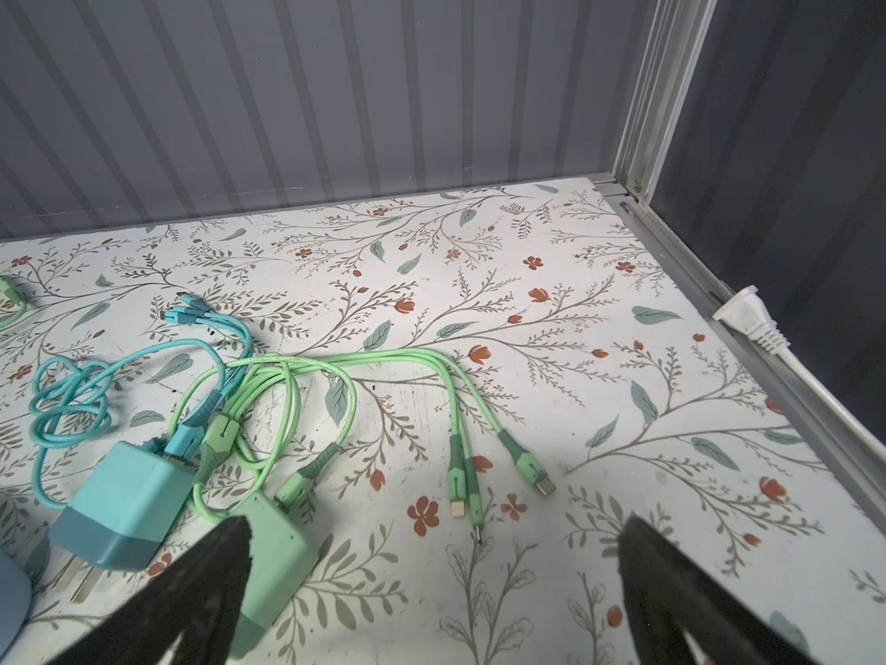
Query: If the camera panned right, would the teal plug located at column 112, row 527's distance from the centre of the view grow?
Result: yes
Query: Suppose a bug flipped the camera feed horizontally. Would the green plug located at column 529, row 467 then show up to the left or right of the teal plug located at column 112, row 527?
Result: left
